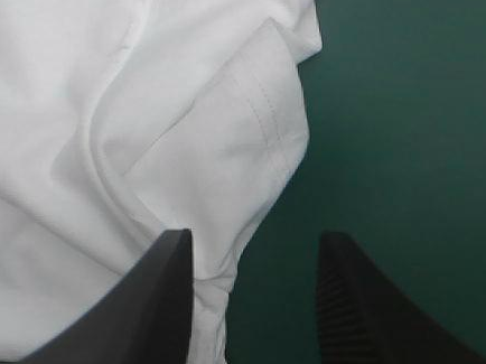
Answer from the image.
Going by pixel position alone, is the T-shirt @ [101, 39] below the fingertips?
no
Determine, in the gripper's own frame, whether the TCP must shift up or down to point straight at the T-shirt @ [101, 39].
up
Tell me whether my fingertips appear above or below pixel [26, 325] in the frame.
above
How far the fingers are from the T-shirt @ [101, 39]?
5.1in
